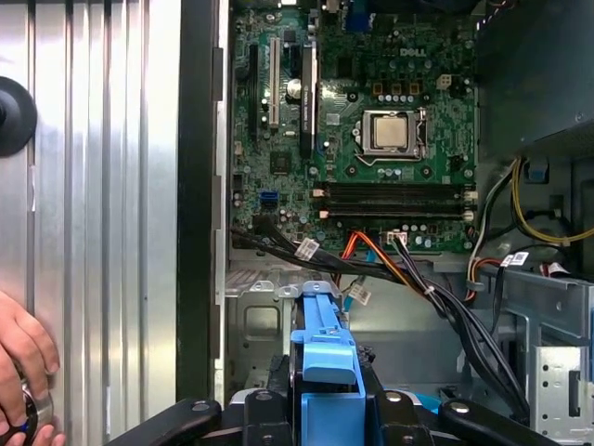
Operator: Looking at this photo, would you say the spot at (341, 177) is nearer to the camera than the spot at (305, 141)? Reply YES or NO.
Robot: NO.
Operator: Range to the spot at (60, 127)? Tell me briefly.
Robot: I'd say 38.3 cm.
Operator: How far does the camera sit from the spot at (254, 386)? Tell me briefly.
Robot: Maybe 36.4 cm.
